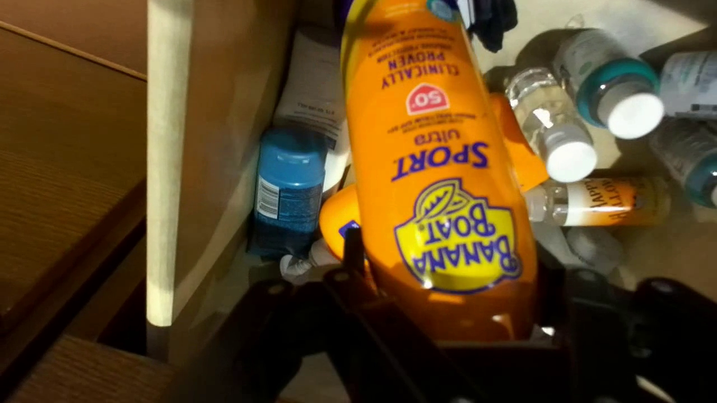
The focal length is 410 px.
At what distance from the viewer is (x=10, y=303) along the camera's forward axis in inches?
7.25

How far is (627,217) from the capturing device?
274 millimetres

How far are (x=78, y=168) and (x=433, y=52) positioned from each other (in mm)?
229

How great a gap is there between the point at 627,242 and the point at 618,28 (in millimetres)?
154

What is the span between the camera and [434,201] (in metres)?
0.133

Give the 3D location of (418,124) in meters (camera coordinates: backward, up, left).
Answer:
(-0.143, 0.027, -0.020)

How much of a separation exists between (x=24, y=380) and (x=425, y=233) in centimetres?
17.2

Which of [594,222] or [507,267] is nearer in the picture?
[507,267]

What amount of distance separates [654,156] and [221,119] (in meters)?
0.281

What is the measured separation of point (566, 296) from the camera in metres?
0.106

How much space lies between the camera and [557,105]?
0.223m

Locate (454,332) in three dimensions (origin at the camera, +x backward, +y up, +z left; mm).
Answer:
(-125, -39, -29)

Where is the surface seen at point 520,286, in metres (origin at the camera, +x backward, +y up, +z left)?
(-0.126, -0.026, -0.049)

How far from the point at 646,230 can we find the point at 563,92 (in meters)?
0.134

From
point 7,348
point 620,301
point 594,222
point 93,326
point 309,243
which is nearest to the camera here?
point 620,301

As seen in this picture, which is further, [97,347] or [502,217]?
[97,347]

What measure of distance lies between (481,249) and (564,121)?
0.403 ft

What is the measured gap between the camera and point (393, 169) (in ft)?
0.463

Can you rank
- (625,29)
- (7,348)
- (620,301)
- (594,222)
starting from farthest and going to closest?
(594,222) → (625,29) → (7,348) → (620,301)

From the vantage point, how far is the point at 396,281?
0.132 meters

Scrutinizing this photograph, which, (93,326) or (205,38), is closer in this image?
(205,38)

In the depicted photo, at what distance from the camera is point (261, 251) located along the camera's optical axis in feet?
1.157

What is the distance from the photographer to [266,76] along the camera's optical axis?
0.230 m
